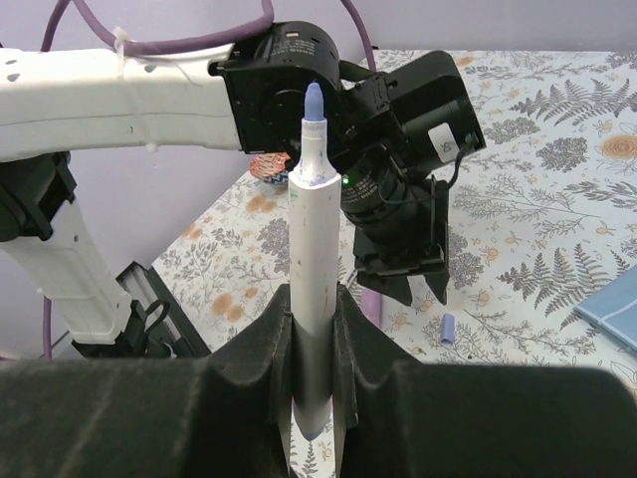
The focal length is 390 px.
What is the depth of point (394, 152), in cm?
26.5
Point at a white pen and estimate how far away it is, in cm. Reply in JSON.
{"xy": [315, 181], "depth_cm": 8.9}
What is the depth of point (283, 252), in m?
0.62
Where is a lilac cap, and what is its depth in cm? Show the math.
Pixel: (448, 331)
Edges: (447, 314), (447, 344)
Span in the image = 344 - 314 = 30 px
True span ≈ 3.2 cm
Distance = focal length * true span / span in the image = 390 * 3.2 / 30 = 41.6 cm
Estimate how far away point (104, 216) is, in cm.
74.6
